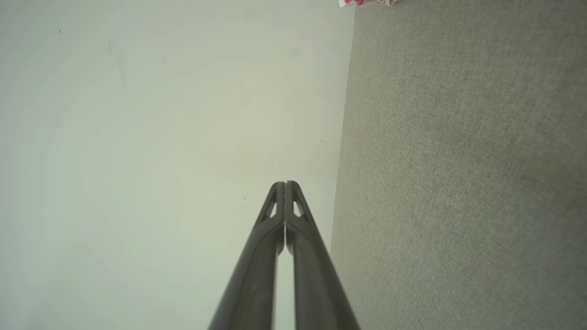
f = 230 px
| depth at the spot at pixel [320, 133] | 62.0 centimetres |
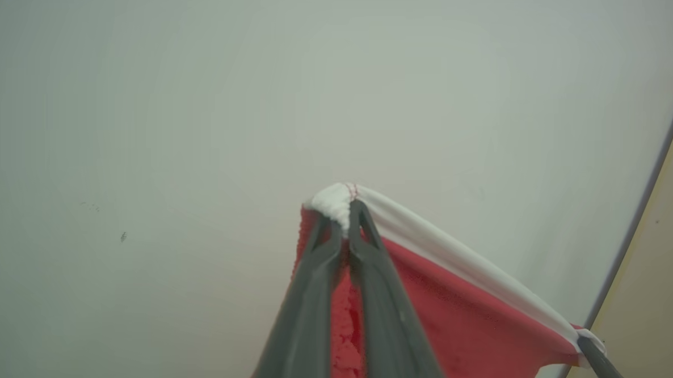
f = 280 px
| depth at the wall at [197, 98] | 36.9 centimetres |
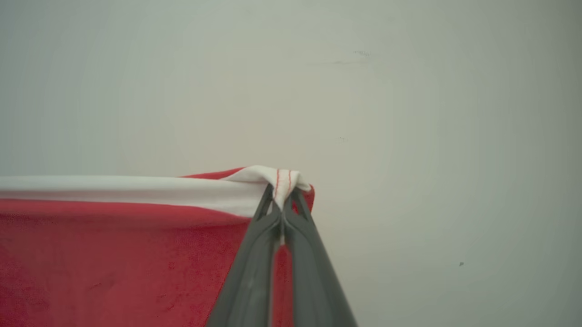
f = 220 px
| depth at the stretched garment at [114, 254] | 18.7 centimetres |
